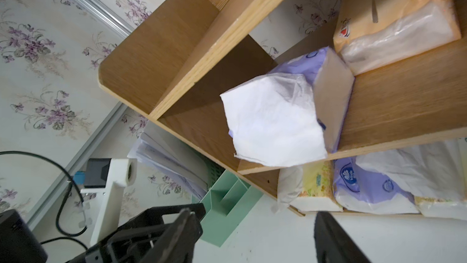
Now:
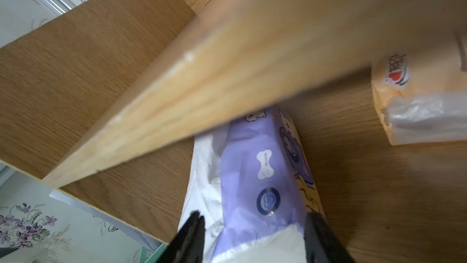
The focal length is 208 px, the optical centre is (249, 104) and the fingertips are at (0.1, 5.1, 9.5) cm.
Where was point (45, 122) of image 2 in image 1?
[145, 84]
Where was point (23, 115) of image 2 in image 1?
[135, 80]
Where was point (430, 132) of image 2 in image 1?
[366, 62]
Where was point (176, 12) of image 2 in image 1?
[206, 11]
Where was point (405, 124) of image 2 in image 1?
[351, 58]
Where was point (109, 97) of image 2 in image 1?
[173, 70]
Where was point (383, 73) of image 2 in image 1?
[338, 31]
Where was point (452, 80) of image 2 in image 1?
[368, 28]
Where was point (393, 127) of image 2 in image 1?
[345, 63]
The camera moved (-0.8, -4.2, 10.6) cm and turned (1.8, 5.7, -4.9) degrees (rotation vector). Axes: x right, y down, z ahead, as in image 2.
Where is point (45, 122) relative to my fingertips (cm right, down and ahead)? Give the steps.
Match in image 1: (145, 84)
Lens distortion: small
Without the rotation = (145, 84) rotated by (-1.8, -5.7, 4.9) degrees = (120, 79)
Disparity in x = 120 - 45 = 75 px
Pixels from centre = 120 - 249 = -129 px
Depth = (focal length × move right - pixels from centre × move ahead) / disparity = (208 × (-0.8) - (-129) × 10.6) / 75 = (-166.4 - (-1367.4)) / 75 = 1201 / 75 = 16.0 cm
Right of the camera = (x - centre x) × depth / focal length = (45 - 249) × 16.0 / 208 = -15.7 cm
Down from the camera = (y - centre y) × depth / focal length = (122 - 104) × 16.0 / 208 = 1.4 cm
From the fingertips = (right, down, depth) - fingertips = (-15.7, 1.4, 16.0) - (0.1, 5.1, 9.5) = (-15.8, -3.7, 6.5) cm
Would closing now pinch that exact spot? no
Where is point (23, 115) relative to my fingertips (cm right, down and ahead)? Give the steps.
Match in image 1: (135, 80)
Lens distortion: small
Without the rotation = (135, 80) rotated by (-1.8, -5.7, 4.9) degrees = (109, 74)
Disparity in x = 109 - 23 = 86 px
Pixels from centre = 109 - 249 = -140 px
Depth = (focal length × move right - pixels from centre × move ahead) / disparity = (208 × (-0.8) - (-140) × 10.6) / 86 = (-166.4 - (-1484)) / 86 = 1317.6 / 86 = 15.3 cm
Right of the camera = (x - centre x) × depth / focal length = (23 - 249) × 15.3 / 208 = -16.6 cm
Down from the camera = (y - centre y) × depth / focal length = (115 - 104) × 15.3 / 208 = 0.8 cm
From the fingertips = (right, down, depth) - fingertips = (-16.6, 0.8, 15.3) - (0.1, 5.1, 9.5) = (-16.7, -4.3, 5.8) cm
Would closing now pinch that exact spot? no
